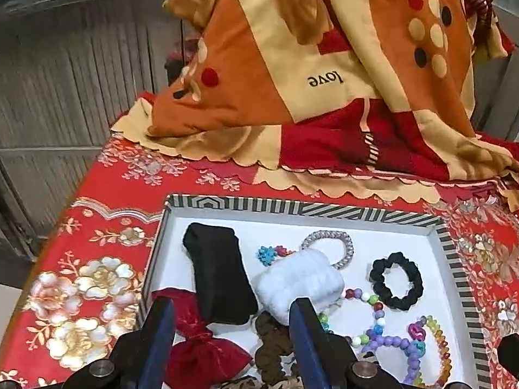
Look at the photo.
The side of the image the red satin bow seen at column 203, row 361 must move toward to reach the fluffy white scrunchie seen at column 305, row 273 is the right.
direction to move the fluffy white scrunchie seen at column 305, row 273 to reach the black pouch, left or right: left
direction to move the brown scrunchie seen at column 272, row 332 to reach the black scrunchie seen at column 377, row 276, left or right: right
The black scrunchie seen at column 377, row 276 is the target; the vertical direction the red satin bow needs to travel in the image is up.
